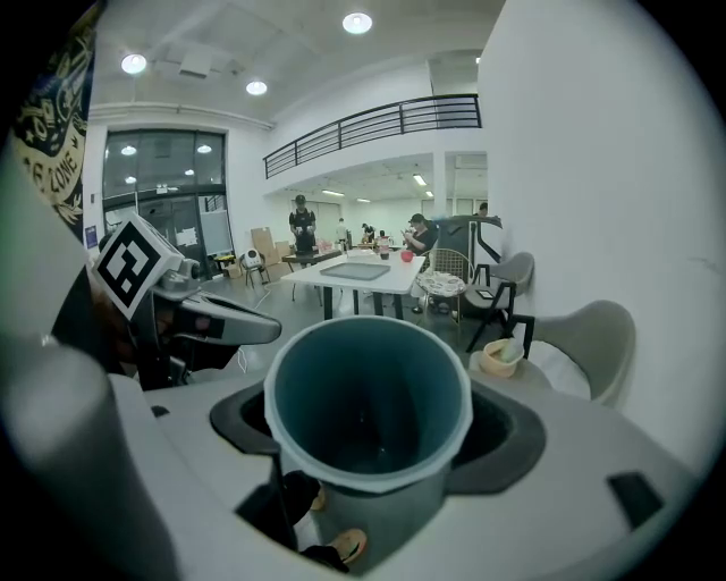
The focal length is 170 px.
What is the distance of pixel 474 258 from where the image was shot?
1523 mm

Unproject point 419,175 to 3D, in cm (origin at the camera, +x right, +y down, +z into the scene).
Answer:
(129.5, -284.7, 382.8)

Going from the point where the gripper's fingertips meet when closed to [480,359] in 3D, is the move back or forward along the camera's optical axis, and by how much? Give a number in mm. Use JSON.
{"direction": "forward", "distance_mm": 511}

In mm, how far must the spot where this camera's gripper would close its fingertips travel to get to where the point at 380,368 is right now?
18

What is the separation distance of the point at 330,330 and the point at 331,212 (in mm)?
6811

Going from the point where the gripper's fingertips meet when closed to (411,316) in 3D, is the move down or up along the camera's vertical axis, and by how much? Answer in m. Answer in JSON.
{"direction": "down", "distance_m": 0.271}

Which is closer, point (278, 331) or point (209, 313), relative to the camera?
point (209, 313)

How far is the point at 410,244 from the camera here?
7.805ft

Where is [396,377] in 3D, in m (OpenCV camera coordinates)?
(0.017, 0.054, 0.094)

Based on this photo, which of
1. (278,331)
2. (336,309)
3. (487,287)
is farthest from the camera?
(336,309)

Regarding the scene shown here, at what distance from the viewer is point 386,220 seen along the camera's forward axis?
19.059 feet

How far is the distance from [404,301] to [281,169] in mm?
5542

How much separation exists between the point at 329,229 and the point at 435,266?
211.92 inches

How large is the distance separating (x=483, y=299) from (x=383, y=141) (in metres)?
3.585

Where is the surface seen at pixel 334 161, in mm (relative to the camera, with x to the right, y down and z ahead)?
(-829, -3032, 3570)

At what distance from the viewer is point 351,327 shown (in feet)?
0.292

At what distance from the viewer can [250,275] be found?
3.216 metres

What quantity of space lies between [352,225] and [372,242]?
1.164 meters

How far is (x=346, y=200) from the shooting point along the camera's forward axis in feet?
19.905

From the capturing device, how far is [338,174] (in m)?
4.081

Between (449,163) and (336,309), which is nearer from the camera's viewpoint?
(336,309)

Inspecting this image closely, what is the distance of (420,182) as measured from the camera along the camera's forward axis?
4295 mm

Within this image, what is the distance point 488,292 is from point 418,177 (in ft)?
12.954

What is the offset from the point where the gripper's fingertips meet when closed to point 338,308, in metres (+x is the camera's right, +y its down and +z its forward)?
(-0.390, 0.231, 2.151)

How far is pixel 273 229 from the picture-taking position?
5.530 m

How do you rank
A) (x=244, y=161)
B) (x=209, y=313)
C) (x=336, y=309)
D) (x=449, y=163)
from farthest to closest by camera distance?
(x=244, y=161), (x=449, y=163), (x=336, y=309), (x=209, y=313)
